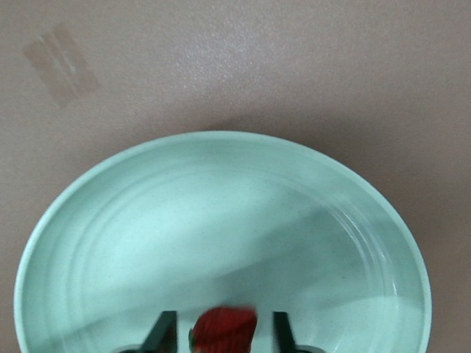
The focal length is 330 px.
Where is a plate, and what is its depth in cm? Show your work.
Location: (225, 202)
Endpoints: (18, 267), (425, 267)
Size in the image = 425 - 18 = 407 px
True size ~ 17.9 cm
Depth = focal length * true size / size in the image = 330 * 17.9 / 407 = 14.5 cm
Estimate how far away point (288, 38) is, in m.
0.143
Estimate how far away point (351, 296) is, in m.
0.171
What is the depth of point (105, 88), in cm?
14.8
